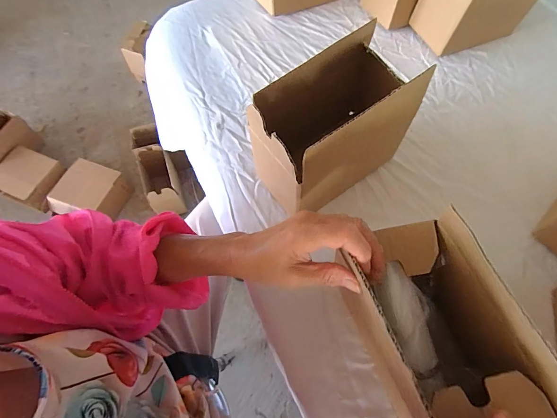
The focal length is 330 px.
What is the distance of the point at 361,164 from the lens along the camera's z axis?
1.318 feet

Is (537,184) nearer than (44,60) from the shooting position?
Yes

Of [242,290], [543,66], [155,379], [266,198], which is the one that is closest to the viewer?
[155,379]

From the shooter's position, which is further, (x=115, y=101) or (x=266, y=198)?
(x=115, y=101)

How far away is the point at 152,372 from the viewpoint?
0.342 meters

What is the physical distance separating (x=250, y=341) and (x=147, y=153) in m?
0.692

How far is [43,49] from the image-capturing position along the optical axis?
1.497m

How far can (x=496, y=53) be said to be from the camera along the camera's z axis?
0.594m

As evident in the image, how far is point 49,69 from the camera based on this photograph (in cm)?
141.1

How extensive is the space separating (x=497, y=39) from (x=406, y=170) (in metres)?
0.377

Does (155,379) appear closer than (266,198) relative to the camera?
Yes

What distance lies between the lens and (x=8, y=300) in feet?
0.729

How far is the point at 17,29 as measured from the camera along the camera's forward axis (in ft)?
5.387

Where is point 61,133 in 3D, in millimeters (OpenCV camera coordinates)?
(-864, -301, 1303)

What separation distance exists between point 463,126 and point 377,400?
0.414 meters

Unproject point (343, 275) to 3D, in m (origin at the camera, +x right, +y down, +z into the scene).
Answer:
(0.053, 0.054, 0.264)

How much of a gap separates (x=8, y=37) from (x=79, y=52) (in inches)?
17.41

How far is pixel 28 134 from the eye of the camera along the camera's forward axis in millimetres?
1155

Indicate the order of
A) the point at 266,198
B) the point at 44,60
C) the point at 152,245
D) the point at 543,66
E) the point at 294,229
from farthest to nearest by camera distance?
the point at 44,60 > the point at 543,66 > the point at 266,198 > the point at 152,245 > the point at 294,229

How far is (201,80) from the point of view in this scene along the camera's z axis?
553 mm

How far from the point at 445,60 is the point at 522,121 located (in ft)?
0.543

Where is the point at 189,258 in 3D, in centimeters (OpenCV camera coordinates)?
(-8.3, 4.7, 30.5)

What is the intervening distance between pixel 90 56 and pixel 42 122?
0.380 meters
